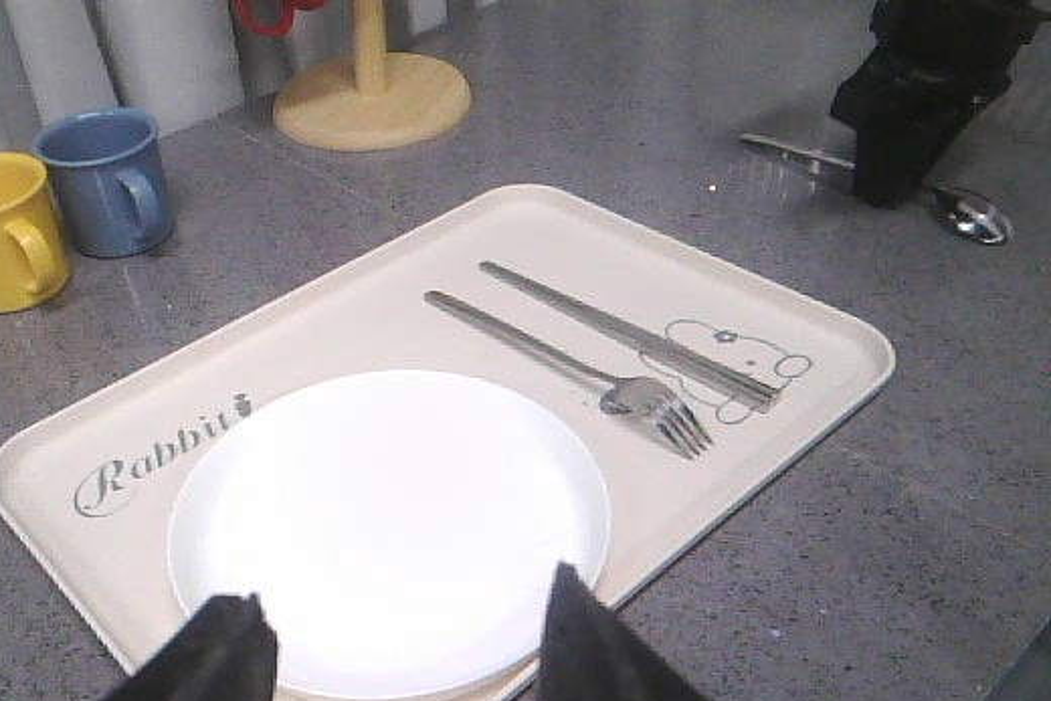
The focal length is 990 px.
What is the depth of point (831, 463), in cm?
44.3
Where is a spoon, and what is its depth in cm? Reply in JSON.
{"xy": [973, 213], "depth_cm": 57.8}
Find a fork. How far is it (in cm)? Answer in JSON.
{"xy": [639, 398], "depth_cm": 48.1}
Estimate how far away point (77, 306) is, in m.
0.583
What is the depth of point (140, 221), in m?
0.601
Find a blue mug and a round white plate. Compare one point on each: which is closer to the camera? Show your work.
Blue mug: at (102, 156), depth ≈ 62.2 cm
Round white plate: at (397, 510), depth ≈ 43.3 cm
Comparison: 43.3 < 62.2
Closer: round white plate
